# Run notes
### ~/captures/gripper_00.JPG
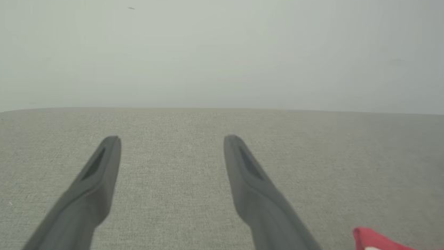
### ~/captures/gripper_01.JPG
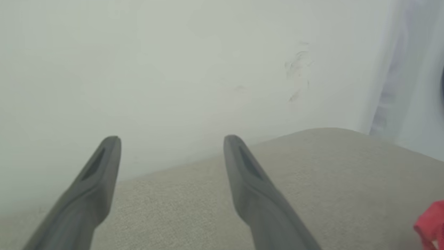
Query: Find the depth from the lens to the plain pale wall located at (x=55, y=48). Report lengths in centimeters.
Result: ~38.2 centimeters.
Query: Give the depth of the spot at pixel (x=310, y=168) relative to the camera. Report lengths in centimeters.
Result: ~42.4 centimeters.
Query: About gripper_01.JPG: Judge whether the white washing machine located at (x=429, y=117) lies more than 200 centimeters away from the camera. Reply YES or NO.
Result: NO.
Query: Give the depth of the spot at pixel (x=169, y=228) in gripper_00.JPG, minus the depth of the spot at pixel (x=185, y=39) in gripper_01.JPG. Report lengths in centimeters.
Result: -27.4 centimeters.
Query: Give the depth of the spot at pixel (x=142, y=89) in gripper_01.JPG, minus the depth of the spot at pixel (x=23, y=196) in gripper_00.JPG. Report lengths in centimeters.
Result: 24.2 centimeters.
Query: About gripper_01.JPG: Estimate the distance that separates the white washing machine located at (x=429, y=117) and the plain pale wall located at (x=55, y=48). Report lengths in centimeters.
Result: ~114.0 centimeters.
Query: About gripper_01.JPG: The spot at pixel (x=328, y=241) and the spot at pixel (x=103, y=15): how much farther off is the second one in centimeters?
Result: ~12.9 centimeters.
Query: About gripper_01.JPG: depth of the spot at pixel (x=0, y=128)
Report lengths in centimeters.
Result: ~36.8 centimeters.
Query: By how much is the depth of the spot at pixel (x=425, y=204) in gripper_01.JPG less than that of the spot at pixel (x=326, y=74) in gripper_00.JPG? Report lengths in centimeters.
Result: 32.9 centimeters.
